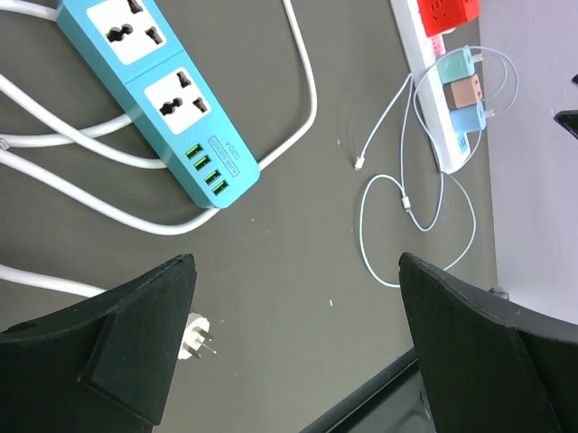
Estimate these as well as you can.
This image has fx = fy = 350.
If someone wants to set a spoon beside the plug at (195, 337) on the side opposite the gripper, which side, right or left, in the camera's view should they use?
left
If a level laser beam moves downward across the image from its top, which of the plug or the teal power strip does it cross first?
the teal power strip
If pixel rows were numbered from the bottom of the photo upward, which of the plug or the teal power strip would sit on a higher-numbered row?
the teal power strip
